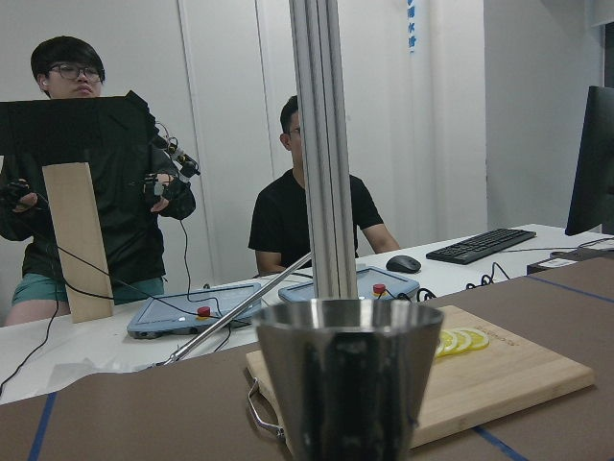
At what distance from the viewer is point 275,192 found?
1.62 m

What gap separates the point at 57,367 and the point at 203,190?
185.3 centimetres

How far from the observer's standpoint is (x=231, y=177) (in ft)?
8.35

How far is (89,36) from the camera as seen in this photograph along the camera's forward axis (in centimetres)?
219.1

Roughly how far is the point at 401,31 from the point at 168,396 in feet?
9.45

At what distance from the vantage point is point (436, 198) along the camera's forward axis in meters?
2.75

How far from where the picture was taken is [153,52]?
2307 mm

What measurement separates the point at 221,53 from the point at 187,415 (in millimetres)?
2301

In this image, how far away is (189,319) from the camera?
99.0 centimetres

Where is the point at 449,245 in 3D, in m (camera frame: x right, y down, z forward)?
(0.488, 0.043, 1.537)

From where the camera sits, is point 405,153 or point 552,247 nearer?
point 552,247

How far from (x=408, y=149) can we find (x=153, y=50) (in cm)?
158.7

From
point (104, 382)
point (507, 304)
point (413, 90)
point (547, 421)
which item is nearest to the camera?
point (547, 421)

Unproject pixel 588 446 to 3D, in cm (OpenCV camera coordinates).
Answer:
(24.4, 18.5, 38.4)

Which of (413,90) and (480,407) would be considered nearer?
(480,407)

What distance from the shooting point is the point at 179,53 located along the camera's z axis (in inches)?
92.47

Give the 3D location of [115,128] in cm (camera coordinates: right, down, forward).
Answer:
(-47.1, -25.7, 109.3)

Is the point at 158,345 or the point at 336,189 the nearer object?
the point at 336,189

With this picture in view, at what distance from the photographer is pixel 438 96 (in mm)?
2606

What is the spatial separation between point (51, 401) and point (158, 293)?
985mm

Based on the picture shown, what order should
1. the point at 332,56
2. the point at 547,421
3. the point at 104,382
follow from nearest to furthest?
the point at 547,421, the point at 104,382, the point at 332,56

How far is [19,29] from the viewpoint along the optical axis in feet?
6.78

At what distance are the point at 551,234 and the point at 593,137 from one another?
73.0cm
